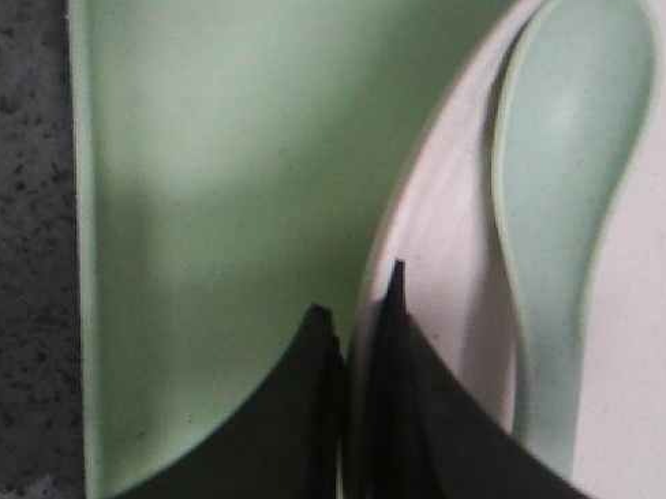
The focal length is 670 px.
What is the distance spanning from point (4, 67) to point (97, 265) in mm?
46

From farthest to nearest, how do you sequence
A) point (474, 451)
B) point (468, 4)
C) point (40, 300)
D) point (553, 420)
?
point (468, 4) > point (553, 420) > point (40, 300) > point (474, 451)

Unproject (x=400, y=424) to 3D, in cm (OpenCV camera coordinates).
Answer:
(0.9, 2.3, 9.1)

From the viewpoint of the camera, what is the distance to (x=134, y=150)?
15.2cm

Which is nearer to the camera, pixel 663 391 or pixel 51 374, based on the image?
pixel 51 374

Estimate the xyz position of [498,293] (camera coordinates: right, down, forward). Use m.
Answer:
(0.040, 0.011, 0.160)

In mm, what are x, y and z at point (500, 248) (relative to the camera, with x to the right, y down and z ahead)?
(40, 0, 158)

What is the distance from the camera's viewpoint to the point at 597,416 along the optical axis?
177mm

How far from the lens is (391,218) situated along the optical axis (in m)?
0.126

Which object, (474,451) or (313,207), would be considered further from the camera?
(313,207)

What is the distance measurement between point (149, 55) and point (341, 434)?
3.77 inches

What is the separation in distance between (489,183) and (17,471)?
0.391 ft

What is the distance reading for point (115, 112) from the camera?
0.149 m

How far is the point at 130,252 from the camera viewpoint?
0.499 ft

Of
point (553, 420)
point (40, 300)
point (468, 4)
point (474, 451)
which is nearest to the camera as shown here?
point (474, 451)

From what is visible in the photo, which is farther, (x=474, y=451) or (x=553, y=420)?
(x=553, y=420)

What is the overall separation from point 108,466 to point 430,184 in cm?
9.2

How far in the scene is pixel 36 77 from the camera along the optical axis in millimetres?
146

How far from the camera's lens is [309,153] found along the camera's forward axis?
0.579ft

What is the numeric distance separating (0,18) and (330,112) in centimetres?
7.9

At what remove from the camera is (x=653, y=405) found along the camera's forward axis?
18.5cm

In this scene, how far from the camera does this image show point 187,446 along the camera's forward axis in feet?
0.530
